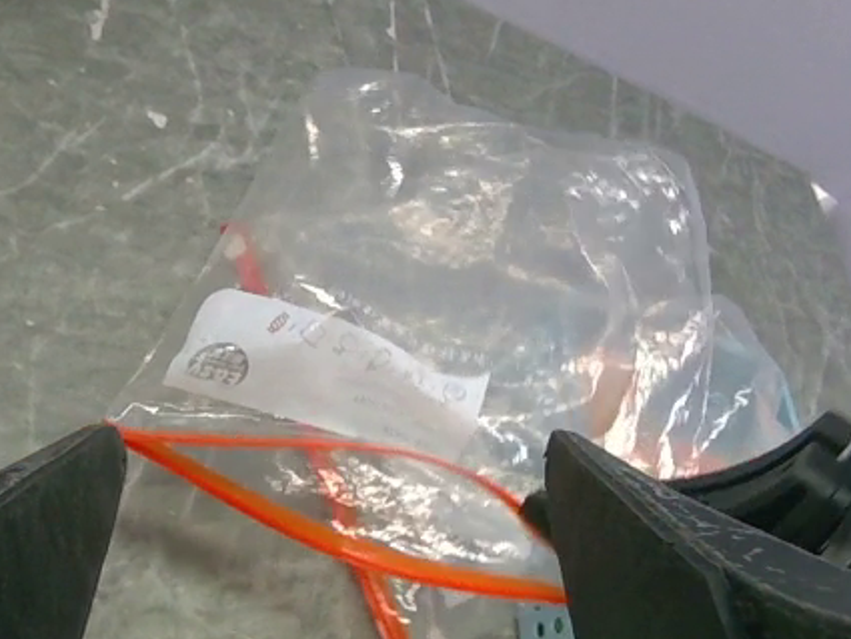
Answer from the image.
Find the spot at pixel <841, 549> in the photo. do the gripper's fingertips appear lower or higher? Higher.
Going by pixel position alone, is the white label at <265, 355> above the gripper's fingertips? Yes.
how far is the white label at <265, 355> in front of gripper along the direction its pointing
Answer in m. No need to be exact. 0.14 meters.
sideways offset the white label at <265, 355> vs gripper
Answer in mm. Left by 46 millimeters.
